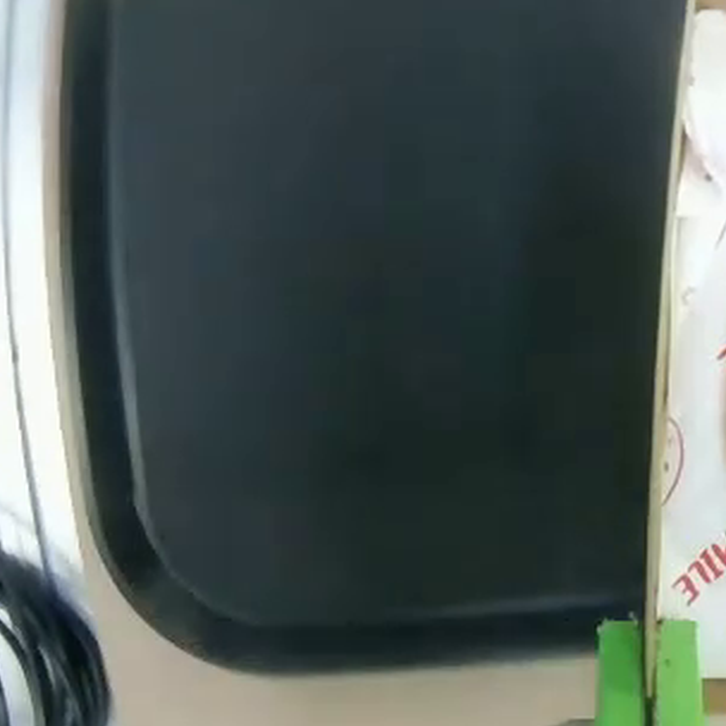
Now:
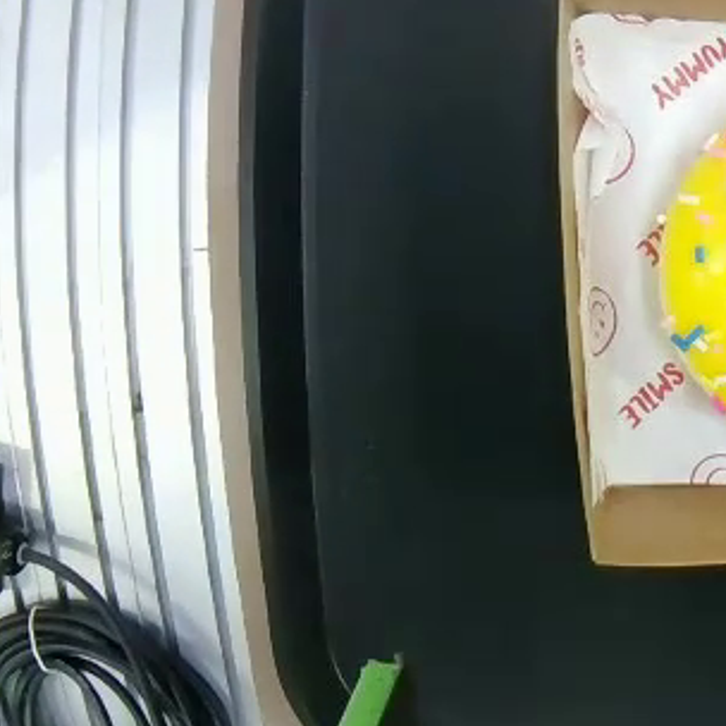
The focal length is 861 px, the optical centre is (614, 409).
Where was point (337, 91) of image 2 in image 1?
[145, 17]
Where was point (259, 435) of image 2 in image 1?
[73, 305]
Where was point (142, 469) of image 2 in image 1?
[19, 413]
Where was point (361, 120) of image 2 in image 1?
[163, 38]
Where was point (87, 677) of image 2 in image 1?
out of view
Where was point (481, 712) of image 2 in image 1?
[277, 573]
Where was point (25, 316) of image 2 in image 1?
out of view
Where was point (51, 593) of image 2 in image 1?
out of view
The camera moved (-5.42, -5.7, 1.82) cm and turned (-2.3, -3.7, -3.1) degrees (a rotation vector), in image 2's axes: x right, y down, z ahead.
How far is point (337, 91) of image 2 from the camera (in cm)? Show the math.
Same point in image 1: (145, 17)
Lens distortion: too large to triangulate
Depth by eye ≈ 21.4 cm
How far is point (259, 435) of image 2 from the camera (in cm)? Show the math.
Same point in image 1: (73, 305)
Lens distortion: too large to triangulate
Depth by eye ≈ 21.9 cm
